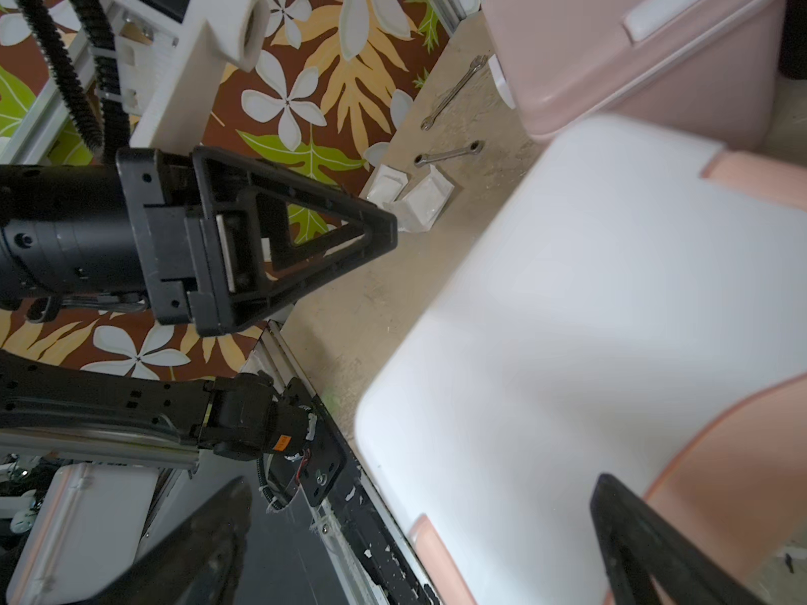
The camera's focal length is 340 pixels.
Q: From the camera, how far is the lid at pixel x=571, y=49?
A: About 22.8 cm.
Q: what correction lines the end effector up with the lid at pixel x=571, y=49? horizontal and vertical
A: 10.0 cm right / 12.7 cm up.
